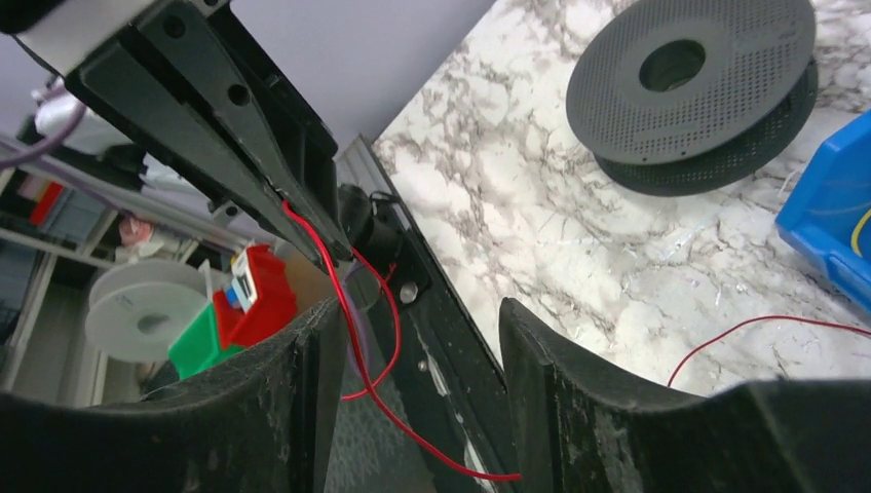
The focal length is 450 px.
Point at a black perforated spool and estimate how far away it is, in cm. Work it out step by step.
Location: (660, 113)
Endpoints: (570, 82), (796, 82)
Size in pixels = 796 - 570 = 226 px
True size: about 19.1 cm
Depth = focal length * true size / size in pixels = 450 * 19.1 / 226 = 38.0 cm
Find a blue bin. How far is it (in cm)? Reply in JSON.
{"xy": [827, 205], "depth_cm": 29.1}
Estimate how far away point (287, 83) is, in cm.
21.8
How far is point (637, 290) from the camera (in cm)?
40.8
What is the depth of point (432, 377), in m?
0.519
